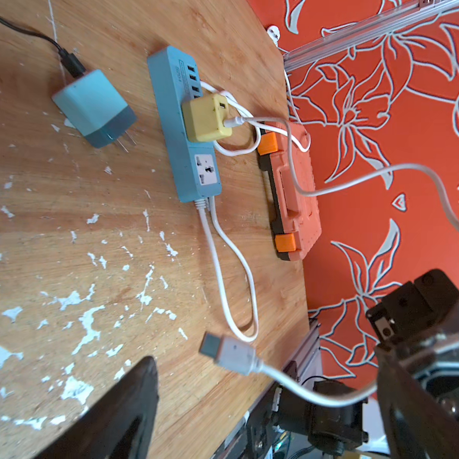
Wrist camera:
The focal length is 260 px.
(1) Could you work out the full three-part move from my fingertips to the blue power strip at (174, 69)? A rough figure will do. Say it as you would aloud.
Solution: one hundred one millimetres left / one hundred millimetres up / two hundred fifty-nine millimetres forward
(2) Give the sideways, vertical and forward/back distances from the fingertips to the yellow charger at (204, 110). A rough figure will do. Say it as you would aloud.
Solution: sixty-four millimetres left / sixty-four millimetres up / two hundred twenty-eight millimetres forward
